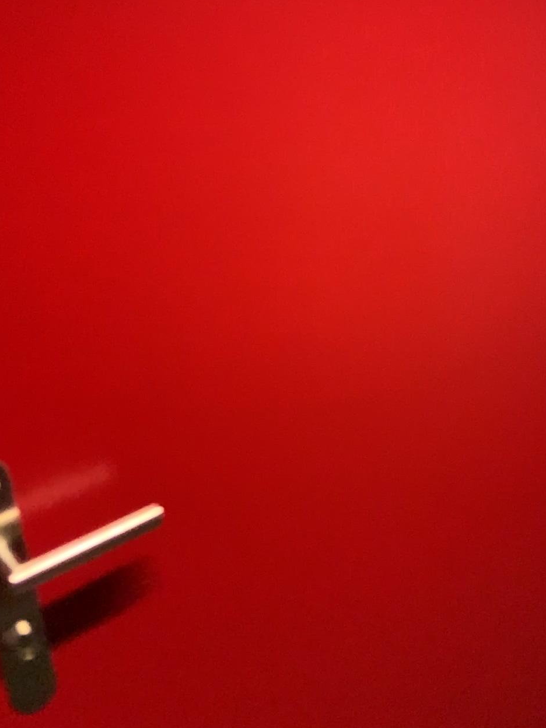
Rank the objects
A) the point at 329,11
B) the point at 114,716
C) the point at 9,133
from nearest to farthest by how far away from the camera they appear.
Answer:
the point at 9,133
the point at 329,11
the point at 114,716

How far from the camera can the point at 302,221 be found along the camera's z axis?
2.83ft

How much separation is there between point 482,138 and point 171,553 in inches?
20.8

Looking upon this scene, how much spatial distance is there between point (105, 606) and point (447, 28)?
0.64 metres

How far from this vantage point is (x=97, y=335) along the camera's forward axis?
776 mm

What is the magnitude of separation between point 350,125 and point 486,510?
1.63 feet

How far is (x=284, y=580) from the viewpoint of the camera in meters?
0.95

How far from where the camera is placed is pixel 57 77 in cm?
71

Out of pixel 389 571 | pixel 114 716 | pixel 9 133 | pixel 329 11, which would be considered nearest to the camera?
pixel 9 133

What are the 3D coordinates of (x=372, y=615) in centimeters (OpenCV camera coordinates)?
(11, 27, 103)

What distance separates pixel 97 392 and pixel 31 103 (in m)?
0.24

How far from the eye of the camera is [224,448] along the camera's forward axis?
874 mm

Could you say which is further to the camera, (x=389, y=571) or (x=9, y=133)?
(x=389, y=571)

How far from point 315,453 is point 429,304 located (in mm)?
200

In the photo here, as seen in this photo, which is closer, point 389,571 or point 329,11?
point 329,11

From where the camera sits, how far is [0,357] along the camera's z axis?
74 centimetres

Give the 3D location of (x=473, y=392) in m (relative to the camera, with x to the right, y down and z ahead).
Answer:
(0.23, 0.03, 1.04)

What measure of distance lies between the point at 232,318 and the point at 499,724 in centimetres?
69

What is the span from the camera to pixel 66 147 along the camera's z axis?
72 cm

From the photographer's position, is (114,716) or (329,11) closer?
(329,11)

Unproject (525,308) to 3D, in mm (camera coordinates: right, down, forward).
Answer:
(294, -63, 1060)

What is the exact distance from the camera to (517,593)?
3.83 feet

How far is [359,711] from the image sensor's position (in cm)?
106
